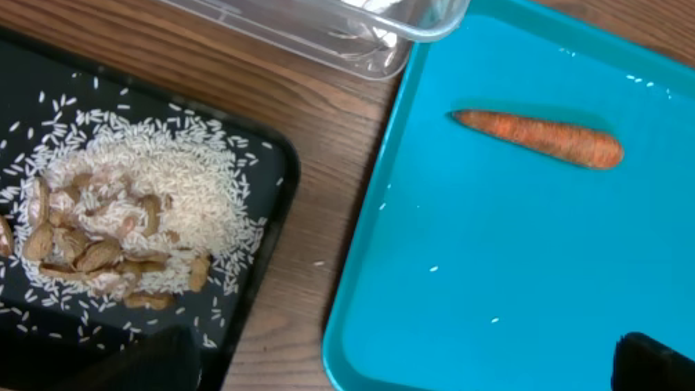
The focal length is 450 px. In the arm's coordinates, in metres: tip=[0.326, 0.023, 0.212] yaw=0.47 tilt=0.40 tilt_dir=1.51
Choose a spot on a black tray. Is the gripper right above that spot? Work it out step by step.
Black tray: at (21, 361)
Where the gripper would land: (338, 203)
Error right in the image ≈ -0.193 m
Error up in the image ≈ -0.093 m
Image right, in the arm's axes = (cos(yaw), sin(yaw)) = (cos(0.47), sin(0.47)) = (0.892, 0.453)
Image up, in the arm's axes = (-sin(yaw), cos(yaw)) = (-0.453, 0.892)
Move = error right × image right + error up × image up = -0.193 × (0.892, 0.453) + (-0.093) × (-0.453, 0.892) = (-0.130, -0.170) m
Target = tip + move = (0.326, 0.023) + (-0.130, -0.170) = (0.196, -0.147) m
Distance to move = √((-0.130)² + (-0.170)²) = 0.214 m
Lined up (within 0.02 m)? 0.214 ≥ 0.02, so no
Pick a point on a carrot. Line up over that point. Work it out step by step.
Carrot: at (586, 147)
Where the gripper would land: (338, 203)
Error right in the image ≈ 0.168 m
Error up in the image ≈ 0.041 m
Image right, in the arm's axes = (cos(yaw), sin(yaw)) = (cos(0.47), sin(0.47)) = (0.892, 0.453)
Image up, in the arm's axes = (-sin(yaw), cos(yaw)) = (-0.453, 0.892)
Move = error right × image right + error up × image up = 0.168 × (0.892, 0.453) + 0.041 × (-0.453, 0.892) = (0.131, 0.113) m
Target = tip + move = (0.326, 0.023) + (0.131, 0.113) = (0.457, 0.136) m
Distance to move = √(0.131² + 0.113²) = 0.173 m
Already lined up (within 0.02 m)? 0.173 ≥ 0.02, so no
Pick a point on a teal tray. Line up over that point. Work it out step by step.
Teal tray: at (527, 256)
Where the gripper would land: (338, 203)
Error right in the image ≈ 0.140 m
Error up in the image ≈ -0.042 m
Image right, in the arm's axes = (cos(yaw), sin(yaw)) = (cos(0.47), sin(0.47)) = (0.892, 0.453)
Image up, in the arm's axes = (-sin(yaw), cos(yaw)) = (-0.453, 0.892)
Move = error right × image right + error up × image up = 0.140 × (0.892, 0.453) + (-0.042) × (-0.453, 0.892) = (0.144, 0.026) m
Target = tip + move = (0.326, 0.023) + (0.144, 0.026) = (0.470, 0.049) m
Distance to move = √(0.144² + 0.026²) = 0.146 m
Already lined up (within 0.02 m)? 0.146 ≥ 0.02, so no
